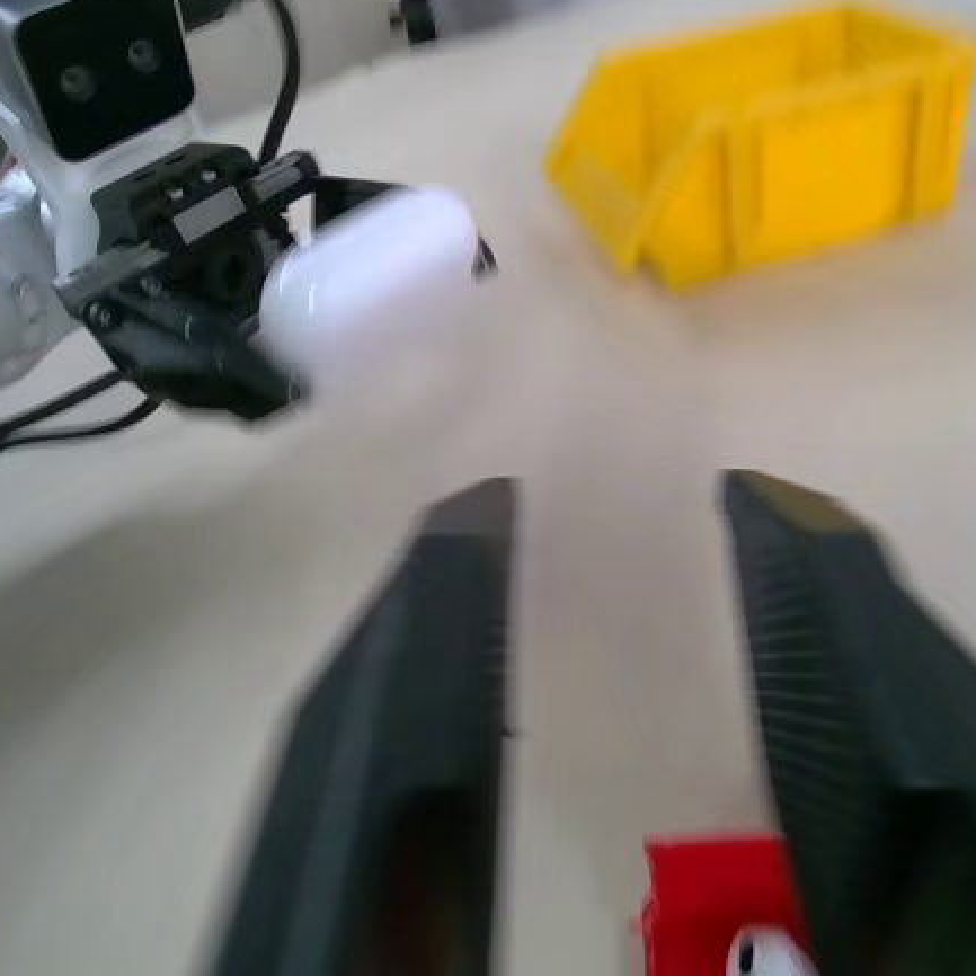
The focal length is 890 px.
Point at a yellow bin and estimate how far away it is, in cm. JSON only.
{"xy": [785, 136], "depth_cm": 38.7}
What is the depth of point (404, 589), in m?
0.074
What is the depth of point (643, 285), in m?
0.431
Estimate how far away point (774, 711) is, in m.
0.078
